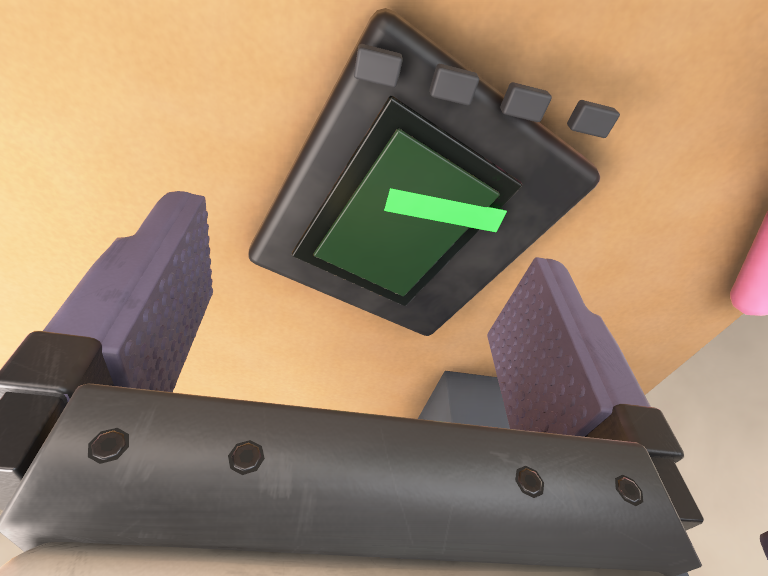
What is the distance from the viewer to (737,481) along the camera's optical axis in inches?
45.92

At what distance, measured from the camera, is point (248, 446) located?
0.194 feet

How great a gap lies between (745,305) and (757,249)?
0.063 metres

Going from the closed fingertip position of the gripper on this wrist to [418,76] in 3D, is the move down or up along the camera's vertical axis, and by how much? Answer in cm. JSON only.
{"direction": "up", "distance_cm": 12.5}

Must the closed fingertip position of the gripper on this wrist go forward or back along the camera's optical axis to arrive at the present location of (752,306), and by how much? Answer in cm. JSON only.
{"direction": "forward", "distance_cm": 26.2}

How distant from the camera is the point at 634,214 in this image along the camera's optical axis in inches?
14.16

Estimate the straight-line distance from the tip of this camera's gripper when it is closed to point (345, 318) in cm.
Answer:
32.0

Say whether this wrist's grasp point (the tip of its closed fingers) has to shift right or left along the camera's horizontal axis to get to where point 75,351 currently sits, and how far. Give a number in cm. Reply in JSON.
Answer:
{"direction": "left", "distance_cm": 4.6}

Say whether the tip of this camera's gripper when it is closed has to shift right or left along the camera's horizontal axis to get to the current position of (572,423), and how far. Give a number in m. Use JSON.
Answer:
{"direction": "right", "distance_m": 0.049}

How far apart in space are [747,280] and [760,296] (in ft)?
0.059

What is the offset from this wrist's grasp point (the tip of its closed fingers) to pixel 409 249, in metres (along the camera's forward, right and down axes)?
(0.204, 0.025, -0.027)

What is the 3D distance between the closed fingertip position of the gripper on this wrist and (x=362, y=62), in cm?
16.4

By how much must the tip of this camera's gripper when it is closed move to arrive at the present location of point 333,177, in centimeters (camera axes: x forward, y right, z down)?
(17.0, -3.1, -7.6)

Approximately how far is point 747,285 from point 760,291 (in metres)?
0.011

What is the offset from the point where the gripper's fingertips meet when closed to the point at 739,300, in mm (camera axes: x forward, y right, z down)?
(269, 346, 16)

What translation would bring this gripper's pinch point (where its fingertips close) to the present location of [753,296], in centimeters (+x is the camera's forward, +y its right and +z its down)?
(25.5, 34.7, 1.2)

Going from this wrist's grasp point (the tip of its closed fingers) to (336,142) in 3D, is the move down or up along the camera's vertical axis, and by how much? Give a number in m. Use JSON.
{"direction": "up", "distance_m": 0.095}

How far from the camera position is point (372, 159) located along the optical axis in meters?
0.285

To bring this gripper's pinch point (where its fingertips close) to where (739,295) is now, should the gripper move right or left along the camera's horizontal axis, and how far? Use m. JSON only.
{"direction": "right", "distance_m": 0.344}

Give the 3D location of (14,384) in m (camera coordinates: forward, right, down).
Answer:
(0.064, -0.056, 0.015)
